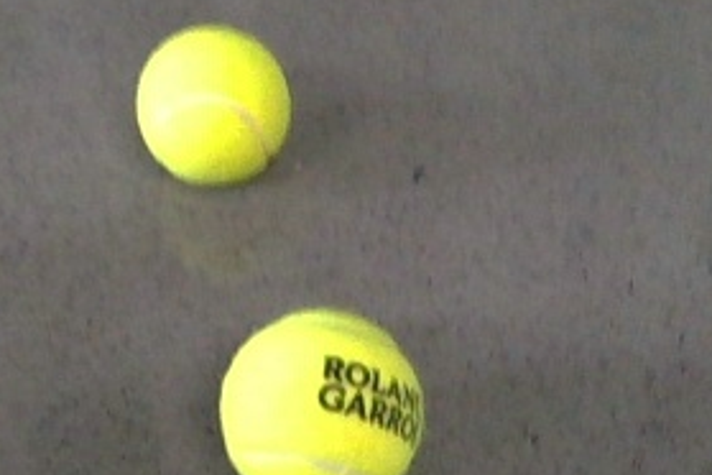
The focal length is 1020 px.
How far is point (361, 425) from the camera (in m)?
0.320
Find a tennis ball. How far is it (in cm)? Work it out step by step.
Location: (322, 389)
Edges: (220, 412), (422, 412)
Size in pixels = 422 - 220 = 202 px
Real size: about 6.6 cm
Depth = focal length * real size / size in pixels = 1020 * 6.6 / 202 = 33.3 cm
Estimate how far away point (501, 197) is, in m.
0.451
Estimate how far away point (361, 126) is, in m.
0.489
